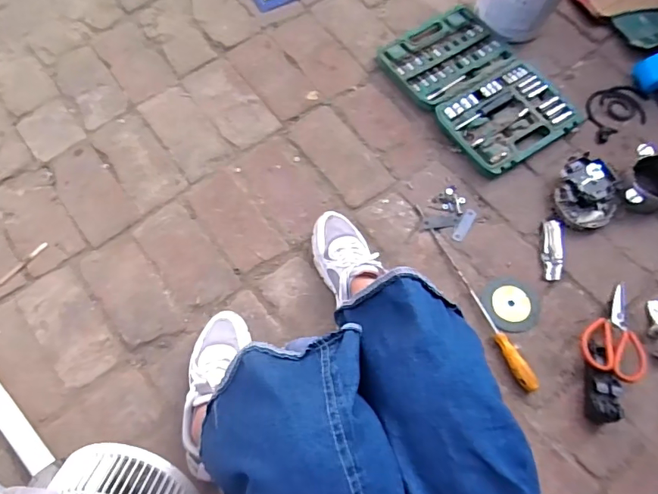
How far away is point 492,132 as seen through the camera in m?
1.006

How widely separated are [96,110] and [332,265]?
2.075ft

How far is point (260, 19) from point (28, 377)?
0.923 meters

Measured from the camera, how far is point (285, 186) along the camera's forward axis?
3.149ft

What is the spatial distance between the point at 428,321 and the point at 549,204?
2.302 feet

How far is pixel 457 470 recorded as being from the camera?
348mm

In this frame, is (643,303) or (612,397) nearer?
(612,397)

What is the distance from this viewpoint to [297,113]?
101.7 cm

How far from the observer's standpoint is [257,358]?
0.397m

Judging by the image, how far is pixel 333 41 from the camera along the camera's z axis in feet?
3.636

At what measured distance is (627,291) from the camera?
35.81 inches

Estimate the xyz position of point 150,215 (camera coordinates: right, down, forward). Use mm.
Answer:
(-360, -62, 907)

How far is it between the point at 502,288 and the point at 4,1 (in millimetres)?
1331

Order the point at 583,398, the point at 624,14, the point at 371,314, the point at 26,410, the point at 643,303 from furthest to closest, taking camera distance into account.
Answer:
the point at 624,14
the point at 643,303
the point at 583,398
the point at 26,410
the point at 371,314

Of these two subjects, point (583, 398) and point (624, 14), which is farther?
point (624, 14)

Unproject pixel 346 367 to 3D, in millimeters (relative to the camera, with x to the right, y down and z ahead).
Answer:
(13, 95, 361)

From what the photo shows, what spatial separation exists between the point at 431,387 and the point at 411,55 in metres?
0.887

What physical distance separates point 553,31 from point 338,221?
736 mm

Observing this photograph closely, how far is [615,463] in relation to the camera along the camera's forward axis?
78.8 centimetres

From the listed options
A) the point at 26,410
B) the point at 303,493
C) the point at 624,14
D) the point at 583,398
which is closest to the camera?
the point at 303,493

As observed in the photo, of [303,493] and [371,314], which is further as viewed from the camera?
[371,314]

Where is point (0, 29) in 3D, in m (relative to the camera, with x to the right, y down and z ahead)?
(-0.789, -0.519, 1.083)

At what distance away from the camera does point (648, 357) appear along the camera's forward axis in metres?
0.839
